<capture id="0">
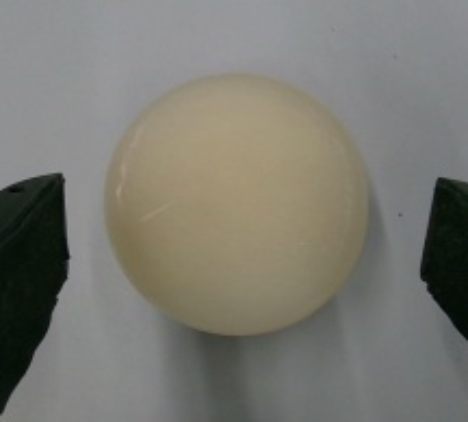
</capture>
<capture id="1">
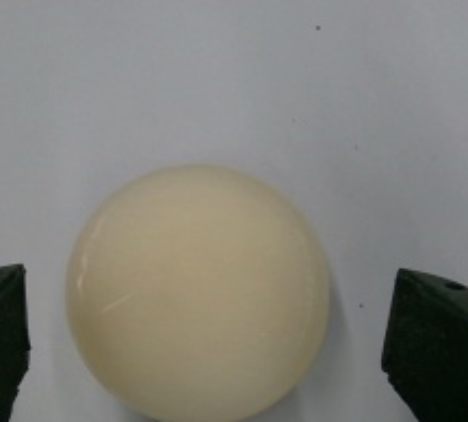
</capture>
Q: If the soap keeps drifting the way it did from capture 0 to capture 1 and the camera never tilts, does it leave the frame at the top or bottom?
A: Bottom.
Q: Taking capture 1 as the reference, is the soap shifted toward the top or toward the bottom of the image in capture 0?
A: Toward the top.
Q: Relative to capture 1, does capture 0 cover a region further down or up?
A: Down.
